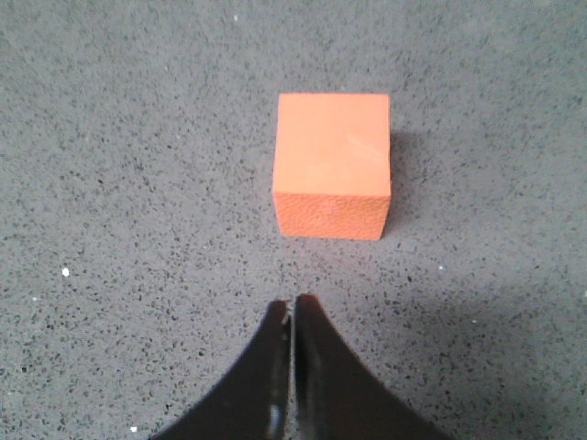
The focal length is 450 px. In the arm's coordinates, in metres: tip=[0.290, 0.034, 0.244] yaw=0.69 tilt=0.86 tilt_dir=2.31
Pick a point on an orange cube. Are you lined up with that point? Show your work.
Orange cube: at (331, 167)
Going straight down, the gripper lands at: (318, 395)
Gap right in the picture ≈ 0.013 m
Gap up in the picture ≈ 0.099 m
Picture right, in the arm's axes = (cos(yaw), sin(yaw)) = (cos(0.69), sin(0.69)) = (0.771, 0.637)
Picture up, in the arm's axes = (-sin(yaw), cos(yaw)) = (-0.637, 0.771)
Move = gap right × picture right + gap up × picture up = 0.013 × (0.771, 0.637) + 0.099 × (-0.637, 0.771) = (-0.053, 0.085) m
New position = tip + move = (0.290, 0.034) + (-0.053, 0.085) = (0.237, 0.119) m
Length of the move = √((-0.053)² + 0.085²) = 0.100 m
Lined up (within 0.02 m)? 0.100 ≥ 0.02, so no
